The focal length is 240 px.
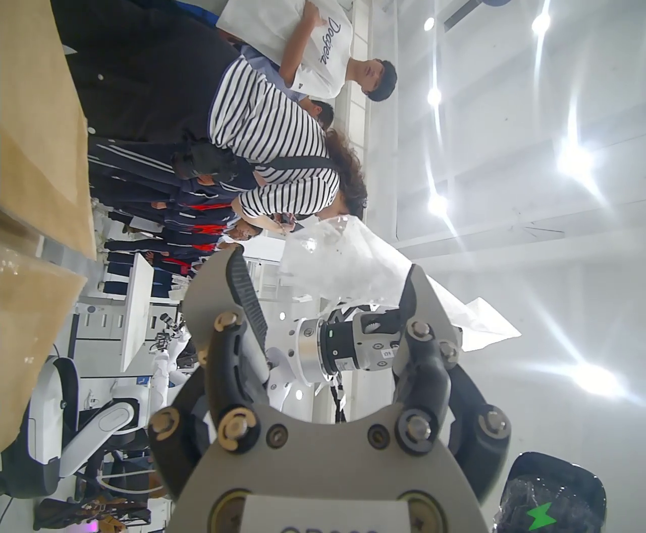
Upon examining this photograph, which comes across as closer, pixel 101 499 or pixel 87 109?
pixel 87 109

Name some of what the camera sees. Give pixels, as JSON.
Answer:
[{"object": "box", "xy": [36, 150]}]

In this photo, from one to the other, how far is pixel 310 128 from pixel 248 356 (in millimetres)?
792

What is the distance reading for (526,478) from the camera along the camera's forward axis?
0.38 m

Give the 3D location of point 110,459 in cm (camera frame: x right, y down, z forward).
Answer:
(-191.2, 168.6, 191.7)

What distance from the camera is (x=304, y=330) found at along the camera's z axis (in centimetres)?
28.1

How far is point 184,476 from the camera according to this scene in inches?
2.31

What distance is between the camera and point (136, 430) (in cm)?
138.1

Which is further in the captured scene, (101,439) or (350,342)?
(101,439)

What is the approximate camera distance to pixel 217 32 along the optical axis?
0.58 meters

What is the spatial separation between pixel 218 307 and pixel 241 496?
57 millimetres

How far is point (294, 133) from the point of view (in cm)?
68.3

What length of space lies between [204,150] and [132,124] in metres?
0.17

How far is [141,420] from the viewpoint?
1.36 m

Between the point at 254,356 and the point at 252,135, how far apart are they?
0.70 metres

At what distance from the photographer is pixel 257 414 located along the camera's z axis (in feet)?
0.21

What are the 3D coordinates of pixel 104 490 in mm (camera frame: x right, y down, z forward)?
(-1843, 1830, 1740)

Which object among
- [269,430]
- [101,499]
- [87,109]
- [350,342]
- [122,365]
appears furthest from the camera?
[101,499]
